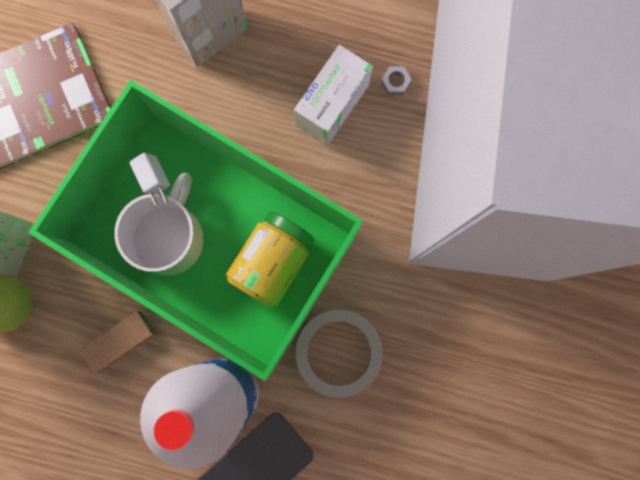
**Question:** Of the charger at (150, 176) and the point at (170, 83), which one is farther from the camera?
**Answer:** Looks like the point at (170, 83).

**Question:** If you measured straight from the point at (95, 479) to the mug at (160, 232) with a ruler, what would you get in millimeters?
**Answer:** Straight line: 305 millimeters.

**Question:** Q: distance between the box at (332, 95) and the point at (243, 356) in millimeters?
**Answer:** Roughly 317 millimeters in a straight line.

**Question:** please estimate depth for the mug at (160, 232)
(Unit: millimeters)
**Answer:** Somewhere near 906 millimeters.

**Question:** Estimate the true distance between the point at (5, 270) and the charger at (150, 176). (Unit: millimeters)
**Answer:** Close to 220 millimeters.

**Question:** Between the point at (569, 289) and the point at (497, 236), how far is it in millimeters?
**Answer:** Somewhere around 359 millimeters.

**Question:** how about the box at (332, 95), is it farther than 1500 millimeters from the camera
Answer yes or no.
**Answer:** No.

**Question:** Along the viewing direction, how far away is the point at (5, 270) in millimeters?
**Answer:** Looks like 869 millimeters.

